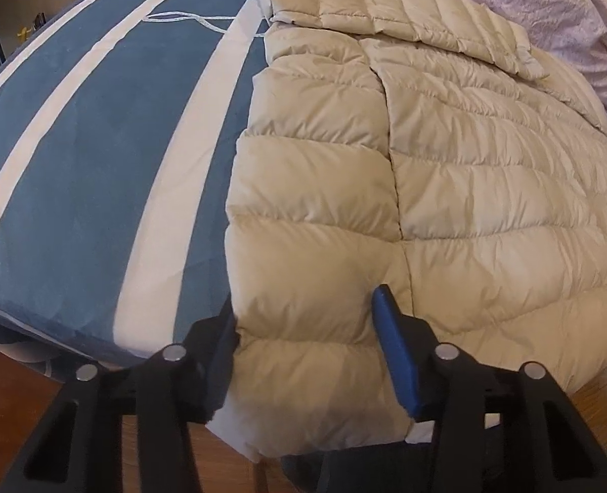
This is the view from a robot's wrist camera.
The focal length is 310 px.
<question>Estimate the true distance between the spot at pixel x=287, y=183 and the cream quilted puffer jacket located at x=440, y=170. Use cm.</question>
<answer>7.7</answer>
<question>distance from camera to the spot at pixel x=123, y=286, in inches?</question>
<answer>4.8</answer>
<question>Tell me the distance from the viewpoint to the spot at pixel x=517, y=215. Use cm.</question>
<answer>13.5</answer>
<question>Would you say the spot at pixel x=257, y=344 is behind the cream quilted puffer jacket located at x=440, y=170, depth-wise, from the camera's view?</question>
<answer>no</answer>
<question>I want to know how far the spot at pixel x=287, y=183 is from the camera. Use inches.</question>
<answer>4.9</answer>
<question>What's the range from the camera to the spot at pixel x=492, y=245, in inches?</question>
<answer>5.2</answer>
